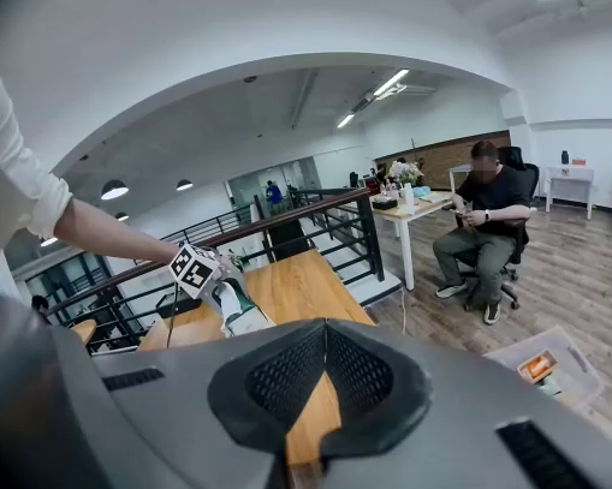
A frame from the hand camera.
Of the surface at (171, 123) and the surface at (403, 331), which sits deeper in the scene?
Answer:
The surface at (171, 123)
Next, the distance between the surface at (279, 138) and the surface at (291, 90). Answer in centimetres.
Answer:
227cm
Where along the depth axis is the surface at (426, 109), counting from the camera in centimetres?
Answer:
336cm
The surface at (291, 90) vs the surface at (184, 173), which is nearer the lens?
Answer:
The surface at (291, 90)
